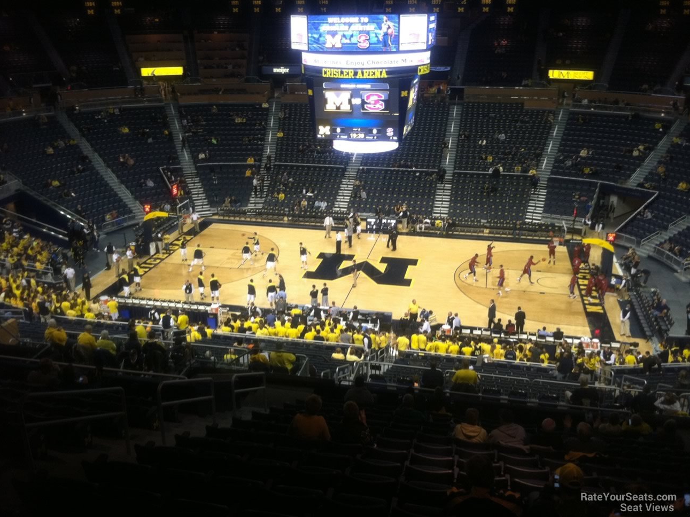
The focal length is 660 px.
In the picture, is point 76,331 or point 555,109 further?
point 555,109

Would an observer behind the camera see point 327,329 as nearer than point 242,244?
Yes

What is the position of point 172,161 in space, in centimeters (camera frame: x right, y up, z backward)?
(-1083, 614, -4134)

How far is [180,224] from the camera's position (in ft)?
120

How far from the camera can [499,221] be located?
37.3 m

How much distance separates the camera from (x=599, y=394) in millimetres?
14283

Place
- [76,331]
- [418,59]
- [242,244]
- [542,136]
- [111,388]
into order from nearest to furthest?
[111,388] → [76,331] → [418,59] → [242,244] → [542,136]

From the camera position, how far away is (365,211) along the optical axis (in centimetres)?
3925

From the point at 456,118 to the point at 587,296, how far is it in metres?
19.6

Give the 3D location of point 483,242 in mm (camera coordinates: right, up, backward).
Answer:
(7462, 878, -35409)

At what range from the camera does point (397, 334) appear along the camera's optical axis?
958 inches

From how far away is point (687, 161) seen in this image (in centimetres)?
3491

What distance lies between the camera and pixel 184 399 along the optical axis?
1101cm

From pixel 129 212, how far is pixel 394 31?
19.0m

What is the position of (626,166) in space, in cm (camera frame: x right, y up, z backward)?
(1603, 525, -3738)

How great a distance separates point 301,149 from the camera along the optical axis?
141ft

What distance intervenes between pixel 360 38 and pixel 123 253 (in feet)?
49.8

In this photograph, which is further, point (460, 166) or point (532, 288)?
point (460, 166)

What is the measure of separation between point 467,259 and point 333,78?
11234 mm

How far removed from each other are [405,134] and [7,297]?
17834 millimetres

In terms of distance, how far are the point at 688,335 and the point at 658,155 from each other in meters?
17.9

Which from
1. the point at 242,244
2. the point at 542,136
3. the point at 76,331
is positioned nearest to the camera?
the point at 76,331

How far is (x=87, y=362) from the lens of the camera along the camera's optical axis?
12.7 m
